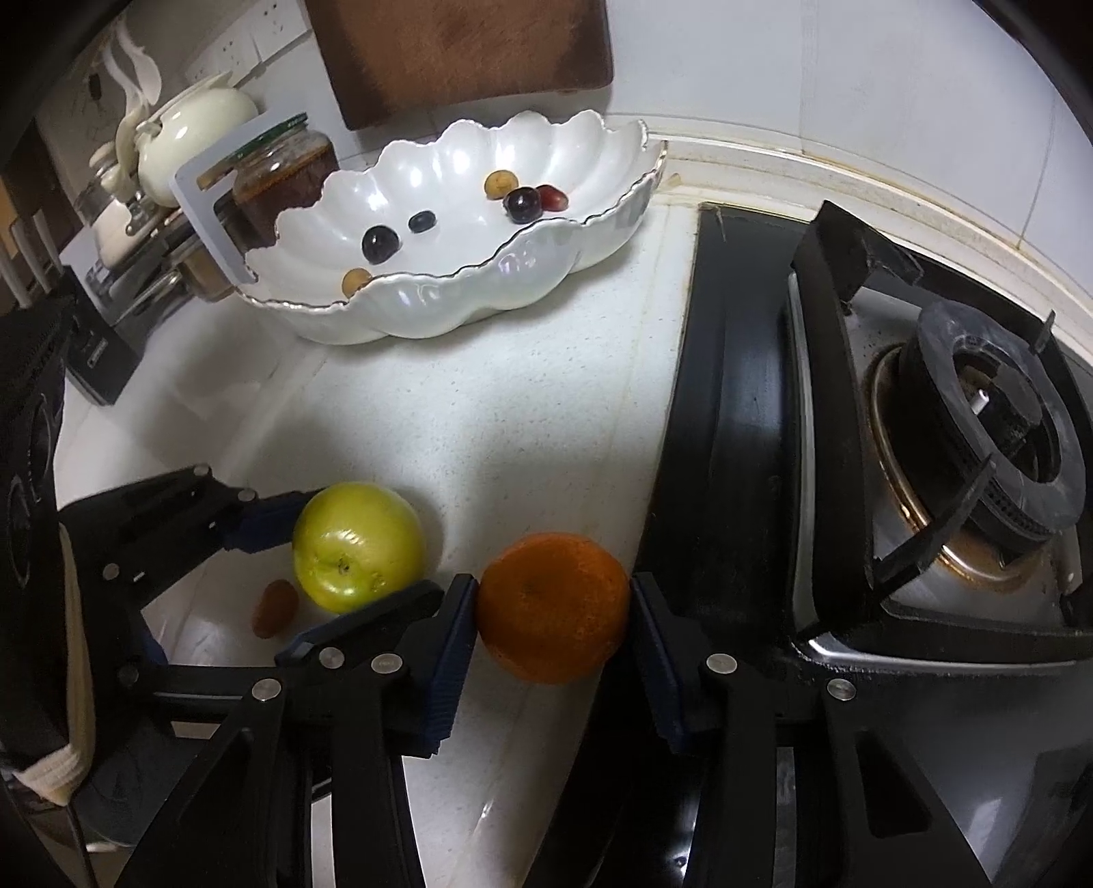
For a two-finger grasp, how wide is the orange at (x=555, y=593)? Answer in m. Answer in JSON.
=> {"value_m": 0.040}
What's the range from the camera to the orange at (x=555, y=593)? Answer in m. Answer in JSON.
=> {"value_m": 0.103}
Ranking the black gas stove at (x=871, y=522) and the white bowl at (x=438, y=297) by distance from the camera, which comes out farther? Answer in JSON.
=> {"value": "white bowl"}
